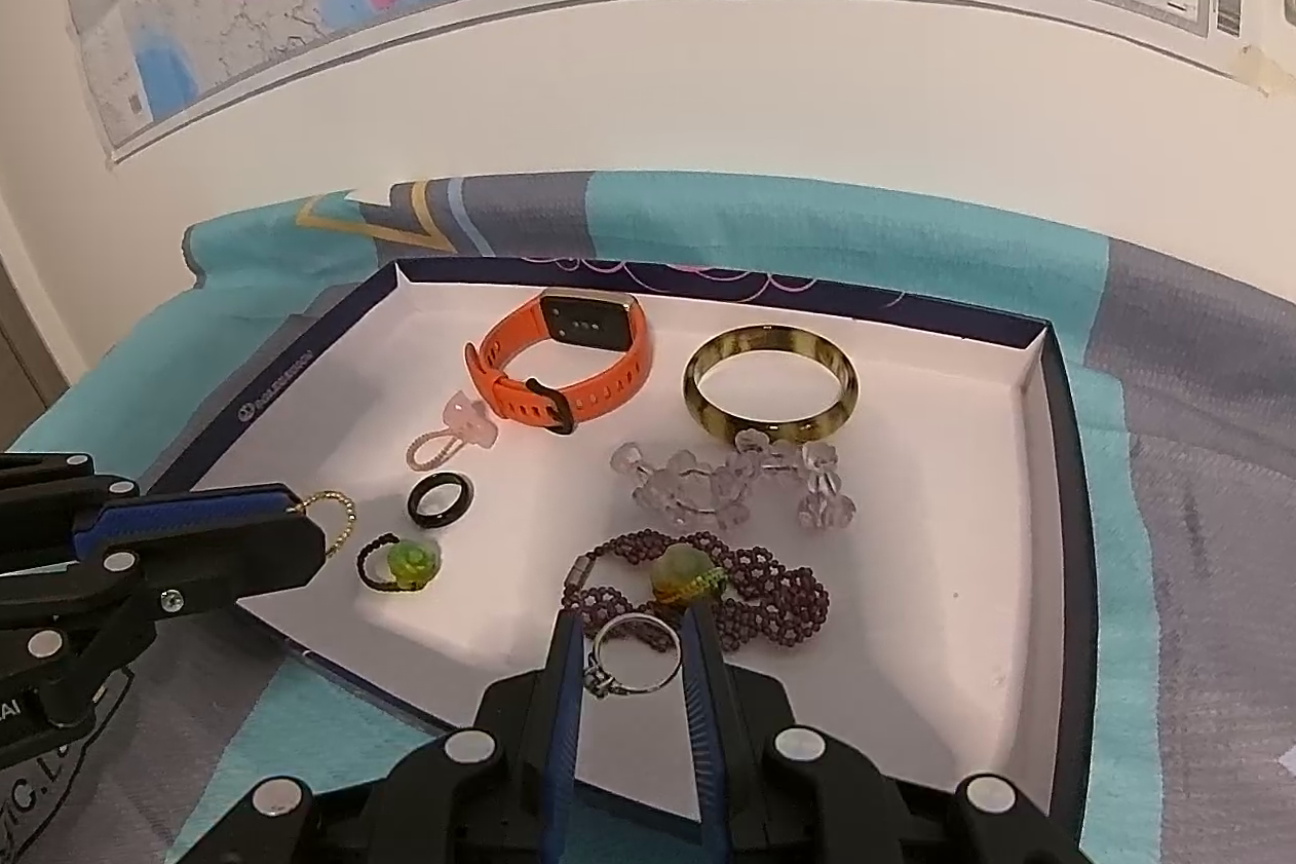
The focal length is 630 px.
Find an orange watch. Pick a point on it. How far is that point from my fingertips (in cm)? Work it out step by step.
Where the fingertips would meet: pixel (633, 646), depth ≈ 12.9 cm
Orange watch: pixel (604, 321), depth ≈ 24.2 cm
Forward = object depth − fingertip depth = 24.2 − 12.9 = 11.3 cm
Right of the fingertips ≈ -1.1 cm
Down from the fingertips ≈ -9.6 cm
Total distance = √(forward² + right² + down²) = √(11.3² + (-1.1)² + (-9.6)²) = 14.9 cm
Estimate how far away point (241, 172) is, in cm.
40.9
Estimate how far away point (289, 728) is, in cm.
15.4
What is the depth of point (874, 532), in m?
0.174
